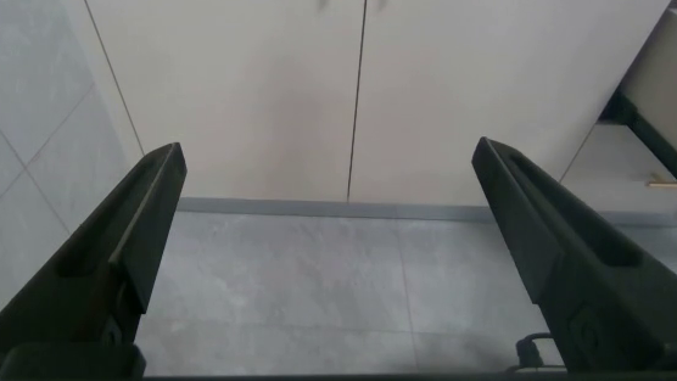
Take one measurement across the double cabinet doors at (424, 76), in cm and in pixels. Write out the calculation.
Real size ≈ 80.3 cm
Edge pixels: (115, 76), (620, 76)
Size in the image = 620 - 115 = 505 px
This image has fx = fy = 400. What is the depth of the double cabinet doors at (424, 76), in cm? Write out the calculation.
Distance = focal length · real size / size in the image = 400 · 80.3 / 505 = 63.6 cm
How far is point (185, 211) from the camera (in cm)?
98.7
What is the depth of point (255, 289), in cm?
85.5
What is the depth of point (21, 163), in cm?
51.6
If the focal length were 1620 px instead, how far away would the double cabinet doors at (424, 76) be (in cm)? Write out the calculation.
Distance = focal length · real size / size in the image = 1620 · 80.3 / 505 = 257.6 cm
